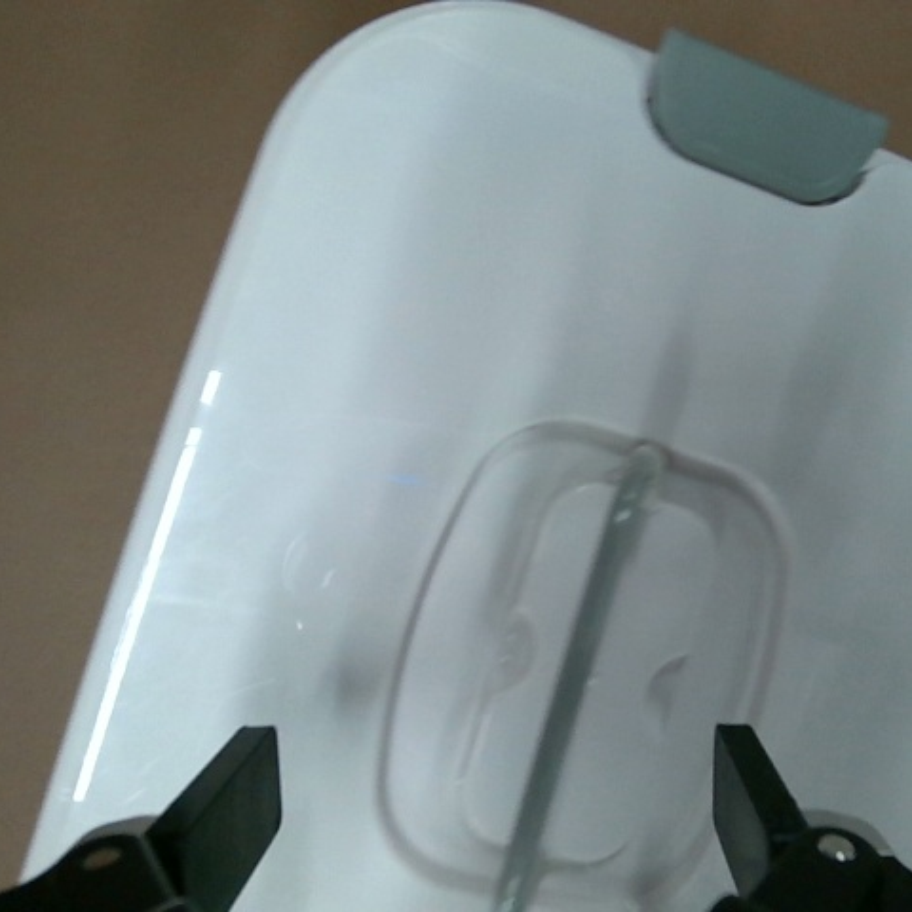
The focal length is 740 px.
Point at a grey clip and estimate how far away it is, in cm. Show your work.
Pixel: (734, 114)
Edge pixels: (653, 82), (861, 169)
Size in pixels = sqrt((861 - 653)^2 + (169 - 82)^2) = 225 px
True size ≈ 7.1 cm
Depth = focal length * true size / size in pixels = 740 * 7.1 / 225 = 23.4 cm
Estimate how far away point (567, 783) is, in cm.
22.0
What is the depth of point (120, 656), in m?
0.18
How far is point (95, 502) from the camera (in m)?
0.31
